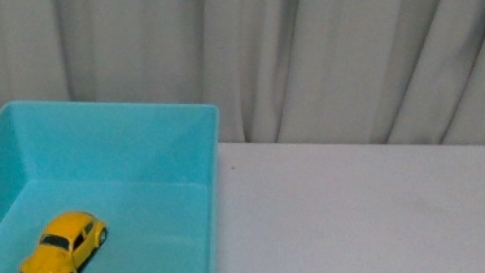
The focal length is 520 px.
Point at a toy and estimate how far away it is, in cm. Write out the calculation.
Location: (74, 234)
Edges: (40, 235), (82, 266)
Span in the image = √((82 - 40)² + (266 - 235)²) = 52 px
True span ≈ 4.5 cm
Distance from the camera = focal length × true span / span in the image = 520 × 4.5 / 52 = 45.0 cm
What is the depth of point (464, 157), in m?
0.711
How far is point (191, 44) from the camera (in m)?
0.612
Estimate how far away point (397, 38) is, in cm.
61.2
